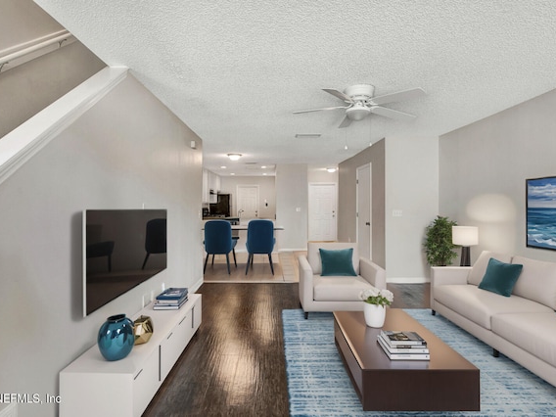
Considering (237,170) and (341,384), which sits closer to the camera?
(341,384)

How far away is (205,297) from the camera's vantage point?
4.39 m

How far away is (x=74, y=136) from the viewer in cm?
185

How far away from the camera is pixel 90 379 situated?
1632mm

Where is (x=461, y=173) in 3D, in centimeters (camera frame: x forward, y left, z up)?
(472, -282, 54)

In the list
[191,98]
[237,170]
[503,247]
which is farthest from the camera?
[237,170]

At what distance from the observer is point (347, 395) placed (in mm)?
2114

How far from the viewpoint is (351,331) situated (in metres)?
2.46

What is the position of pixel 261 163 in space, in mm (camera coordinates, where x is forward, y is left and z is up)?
(8443, 463, 1255)

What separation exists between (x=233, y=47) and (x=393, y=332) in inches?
94.6

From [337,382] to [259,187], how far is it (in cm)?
965

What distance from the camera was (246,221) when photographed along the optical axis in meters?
8.68

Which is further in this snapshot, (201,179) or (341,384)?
(201,179)

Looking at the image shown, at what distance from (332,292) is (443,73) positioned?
246 cm

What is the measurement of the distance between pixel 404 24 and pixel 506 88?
184 centimetres

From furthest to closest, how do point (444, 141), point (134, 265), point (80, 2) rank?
point (444, 141) → point (134, 265) → point (80, 2)

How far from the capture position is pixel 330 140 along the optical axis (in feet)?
17.9

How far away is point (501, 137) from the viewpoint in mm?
3880

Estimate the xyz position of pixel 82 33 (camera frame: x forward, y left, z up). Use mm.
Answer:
(1996, 1324, 1184)

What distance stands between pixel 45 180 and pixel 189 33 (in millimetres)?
1297

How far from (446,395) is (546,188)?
2.60 m

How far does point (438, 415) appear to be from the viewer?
194 centimetres

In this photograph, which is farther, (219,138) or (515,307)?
(219,138)
